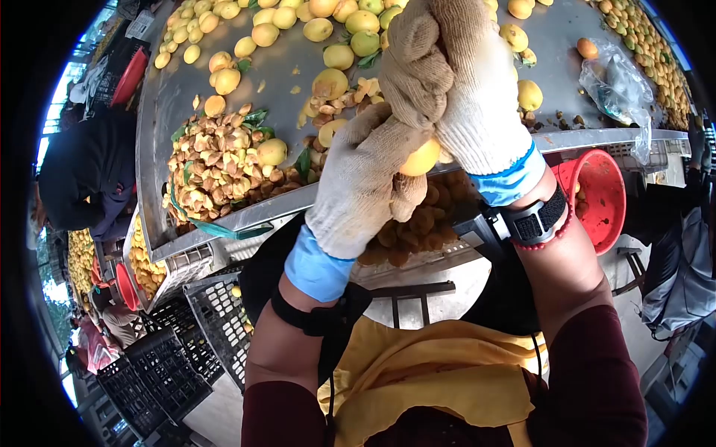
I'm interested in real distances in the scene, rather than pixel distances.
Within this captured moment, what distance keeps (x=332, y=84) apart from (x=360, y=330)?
364mm

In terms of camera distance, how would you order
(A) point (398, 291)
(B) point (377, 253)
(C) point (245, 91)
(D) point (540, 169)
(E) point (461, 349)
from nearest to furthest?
(D) point (540, 169) → (E) point (461, 349) → (C) point (245, 91) → (B) point (377, 253) → (A) point (398, 291)

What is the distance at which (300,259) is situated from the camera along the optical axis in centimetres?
18.1

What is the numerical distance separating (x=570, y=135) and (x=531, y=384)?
0.33 m

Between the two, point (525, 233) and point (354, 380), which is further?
point (354, 380)

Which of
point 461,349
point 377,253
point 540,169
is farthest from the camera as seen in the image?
point 377,253

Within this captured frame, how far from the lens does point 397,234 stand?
553 millimetres

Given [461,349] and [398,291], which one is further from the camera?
[398,291]

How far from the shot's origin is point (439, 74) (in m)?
0.10

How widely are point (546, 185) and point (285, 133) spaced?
13.68 inches

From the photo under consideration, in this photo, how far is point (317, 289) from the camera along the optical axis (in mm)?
191

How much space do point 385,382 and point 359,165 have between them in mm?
307

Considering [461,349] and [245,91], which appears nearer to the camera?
[461,349]

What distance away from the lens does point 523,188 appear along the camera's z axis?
0.14 meters

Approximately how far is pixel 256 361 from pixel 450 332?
0.27m

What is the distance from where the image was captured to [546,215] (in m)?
0.14

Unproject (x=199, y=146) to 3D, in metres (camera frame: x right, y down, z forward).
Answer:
(-0.325, -0.149, 0.304)

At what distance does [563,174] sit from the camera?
48.6cm

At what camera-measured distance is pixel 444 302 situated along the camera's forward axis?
2.507ft

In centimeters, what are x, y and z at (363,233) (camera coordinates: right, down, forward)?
(-1.2, 0.4, 18.2)

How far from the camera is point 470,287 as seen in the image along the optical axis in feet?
2.39

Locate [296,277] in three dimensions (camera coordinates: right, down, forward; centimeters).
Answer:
(-7.0, 4.3, 18.6)

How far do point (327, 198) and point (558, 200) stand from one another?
183 millimetres
